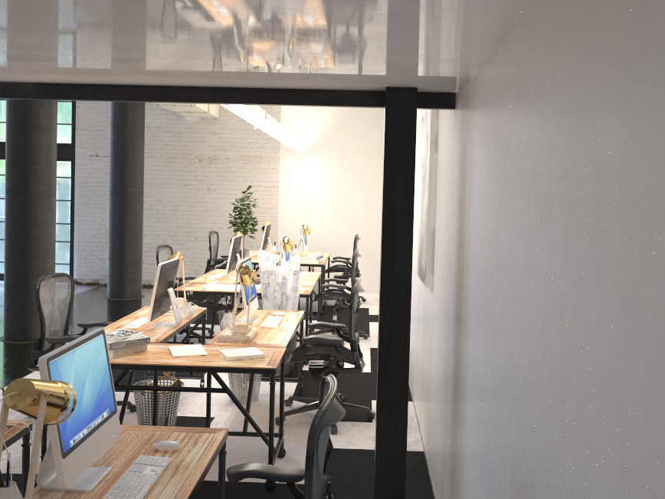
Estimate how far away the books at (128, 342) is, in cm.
419.1
